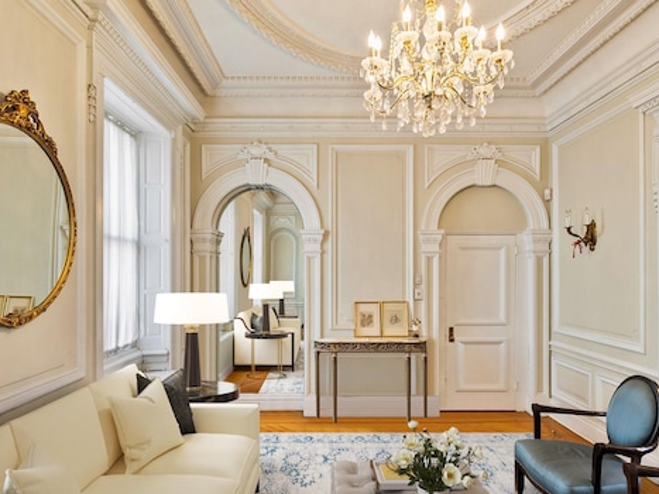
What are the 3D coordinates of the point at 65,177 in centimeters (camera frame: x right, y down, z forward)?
(-135, -35, 247)

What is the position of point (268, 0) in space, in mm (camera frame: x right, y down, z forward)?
(-444, -1801, 3585)

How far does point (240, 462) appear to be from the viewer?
2.45 meters

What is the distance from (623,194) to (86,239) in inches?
151

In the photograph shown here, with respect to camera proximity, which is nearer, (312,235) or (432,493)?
(432,493)

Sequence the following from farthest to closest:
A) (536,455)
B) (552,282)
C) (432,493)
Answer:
(552,282), (536,455), (432,493)

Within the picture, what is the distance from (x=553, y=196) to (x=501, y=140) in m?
0.79

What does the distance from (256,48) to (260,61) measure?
0.23 m

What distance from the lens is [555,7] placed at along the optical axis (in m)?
3.49

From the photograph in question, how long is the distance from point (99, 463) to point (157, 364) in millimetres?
2138

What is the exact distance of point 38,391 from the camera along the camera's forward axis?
2.22 m

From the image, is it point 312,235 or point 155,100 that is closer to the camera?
point 155,100

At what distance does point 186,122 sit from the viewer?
476 centimetres

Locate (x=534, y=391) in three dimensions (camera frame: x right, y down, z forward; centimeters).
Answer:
(211, 149, 484)

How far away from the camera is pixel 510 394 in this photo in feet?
16.4

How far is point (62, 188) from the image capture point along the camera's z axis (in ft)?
8.01

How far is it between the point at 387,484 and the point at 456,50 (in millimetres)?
2322

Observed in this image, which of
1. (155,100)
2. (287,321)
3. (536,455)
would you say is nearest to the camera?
(536,455)

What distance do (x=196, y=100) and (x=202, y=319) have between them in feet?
7.59

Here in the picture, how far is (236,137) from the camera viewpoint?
16.5 ft

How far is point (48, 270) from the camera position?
7.52 ft

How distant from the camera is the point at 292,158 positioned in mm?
5014

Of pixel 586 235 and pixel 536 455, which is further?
pixel 586 235
